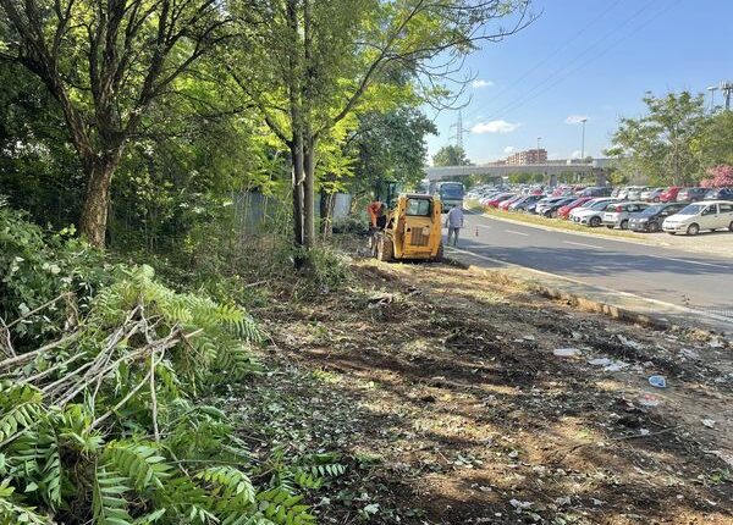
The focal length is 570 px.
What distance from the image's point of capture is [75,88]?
8547 millimetres

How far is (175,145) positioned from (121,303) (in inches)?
221

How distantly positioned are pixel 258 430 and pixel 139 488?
1.69 m

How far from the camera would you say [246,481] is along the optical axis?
2.56 m

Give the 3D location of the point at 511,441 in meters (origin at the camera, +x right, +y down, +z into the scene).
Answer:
(1.08, 1.33, 4.25)

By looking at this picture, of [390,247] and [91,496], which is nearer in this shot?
[91,496]

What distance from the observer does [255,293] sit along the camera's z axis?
8953 mm

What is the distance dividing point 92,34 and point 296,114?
3.04 meters

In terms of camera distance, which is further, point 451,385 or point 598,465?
point 451,385

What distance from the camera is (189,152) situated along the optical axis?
949 cm

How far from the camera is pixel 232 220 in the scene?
35.2 ft

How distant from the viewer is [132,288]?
4363mm

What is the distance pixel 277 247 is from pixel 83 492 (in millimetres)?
9361

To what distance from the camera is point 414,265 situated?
16.1 meters

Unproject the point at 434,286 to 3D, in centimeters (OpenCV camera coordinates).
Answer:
(145, 51, 1224)

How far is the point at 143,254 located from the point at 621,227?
30.6 m

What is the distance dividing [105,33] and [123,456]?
6.99 m

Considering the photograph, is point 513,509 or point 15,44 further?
point 15,44

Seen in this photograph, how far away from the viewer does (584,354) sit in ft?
22.9

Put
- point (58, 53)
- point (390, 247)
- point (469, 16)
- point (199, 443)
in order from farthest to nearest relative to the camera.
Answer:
1. point (390, 247)
2. point (469, 16)
3. point (58, 53)
4. point (199, 443)

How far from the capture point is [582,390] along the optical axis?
554cm

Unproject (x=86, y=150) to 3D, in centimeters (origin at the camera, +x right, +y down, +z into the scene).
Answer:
(-363, -145, 740)

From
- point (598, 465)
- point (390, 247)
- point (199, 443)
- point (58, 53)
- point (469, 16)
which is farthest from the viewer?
point (390, 247)
